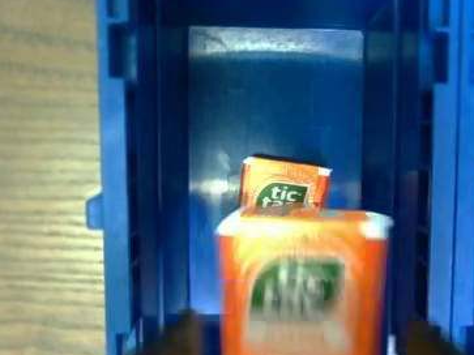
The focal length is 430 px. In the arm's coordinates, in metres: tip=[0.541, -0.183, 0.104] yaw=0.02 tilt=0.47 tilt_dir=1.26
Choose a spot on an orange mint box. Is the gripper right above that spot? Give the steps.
Orange mint box: at (281, 182)
Where the gripper would land: (274, 251)
Error right in the picture: about 0.002 m
Error up in the picture: about 0.033 m
Picture right, in the arm's axes = (cos(yaw), sin(yaw)) = (cos(0.02), sin(0.02)) = (1.000, 0.020)
Picture up, in the arm's axes = (-sin(yaw), cos(yaw)) = (-0.020, 1.000)
Move = error right * picture right + error up * picture up = 0.002 * (1.000, 0.020) + 0.033 * (-0.020, 1.000) = (0.001, 0.033) m
Target = tip + move = (0.541, -0.183) + (0.001, 0.033) = (0.542, -0.150) m
Distance to move = sqrt(0.001^2 + 0.033^2) = 0.033 m
Lined up (within 0.02 m)? 0.033 >= 0.02, so no
